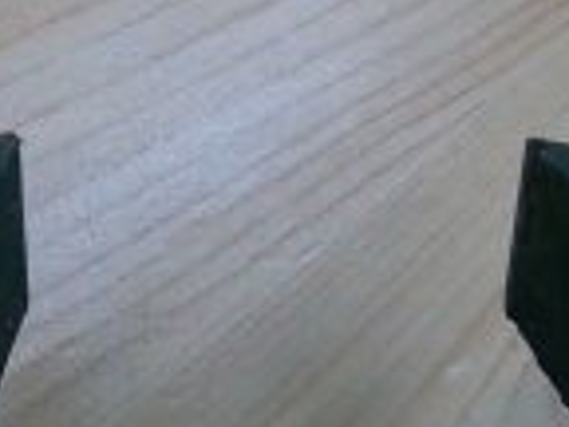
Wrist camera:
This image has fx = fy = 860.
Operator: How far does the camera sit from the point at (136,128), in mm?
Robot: 137 mm
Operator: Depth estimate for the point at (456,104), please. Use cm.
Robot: 15.3 cm
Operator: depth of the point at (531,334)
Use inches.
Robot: 4.0 in
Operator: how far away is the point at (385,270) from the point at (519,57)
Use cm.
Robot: 5.3 cm
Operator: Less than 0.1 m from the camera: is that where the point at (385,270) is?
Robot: no
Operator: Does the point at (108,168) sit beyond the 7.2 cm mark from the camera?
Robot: yes
